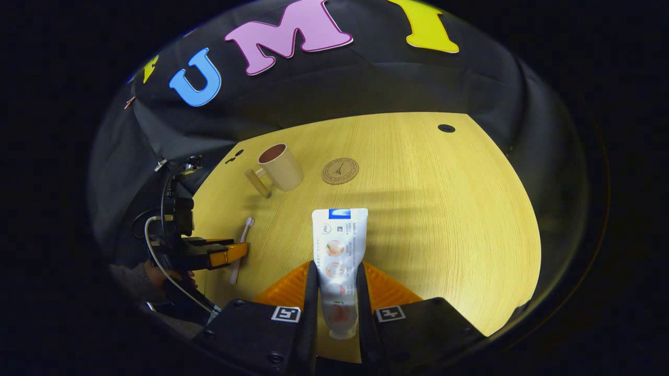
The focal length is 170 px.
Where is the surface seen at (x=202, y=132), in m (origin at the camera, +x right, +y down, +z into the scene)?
(-0.709, -0.361, 0.622)

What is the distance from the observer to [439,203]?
0.866ft

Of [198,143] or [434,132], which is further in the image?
[198,143]

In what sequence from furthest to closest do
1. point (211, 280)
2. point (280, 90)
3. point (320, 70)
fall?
point (280, 90)
point (320, 70)
point (211, 280)

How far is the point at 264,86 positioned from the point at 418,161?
1.880ft

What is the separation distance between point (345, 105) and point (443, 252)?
1.892 ft

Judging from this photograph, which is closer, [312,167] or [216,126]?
[312,167]

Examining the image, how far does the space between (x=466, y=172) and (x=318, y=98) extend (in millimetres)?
529

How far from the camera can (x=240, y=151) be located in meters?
0.719

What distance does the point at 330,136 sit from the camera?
53.4 cm

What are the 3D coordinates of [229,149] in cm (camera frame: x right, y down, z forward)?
(-58.5, -26.6, 76.1)

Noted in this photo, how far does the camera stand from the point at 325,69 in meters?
0.388

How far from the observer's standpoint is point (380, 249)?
0.817ft

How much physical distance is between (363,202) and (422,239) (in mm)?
138

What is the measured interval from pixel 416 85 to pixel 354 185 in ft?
1.450

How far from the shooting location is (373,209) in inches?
11.99

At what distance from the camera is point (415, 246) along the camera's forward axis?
23.2 centimetres

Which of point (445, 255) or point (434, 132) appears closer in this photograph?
point (445, 255)

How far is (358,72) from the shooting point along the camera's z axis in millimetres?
390

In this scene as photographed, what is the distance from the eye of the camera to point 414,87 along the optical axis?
1.323ft

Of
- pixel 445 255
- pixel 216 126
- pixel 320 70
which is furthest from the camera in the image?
pixel 216 126

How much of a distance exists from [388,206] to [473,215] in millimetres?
169

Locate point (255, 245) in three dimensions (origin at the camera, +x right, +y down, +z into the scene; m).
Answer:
(-0.182, 0.136, 0.332)
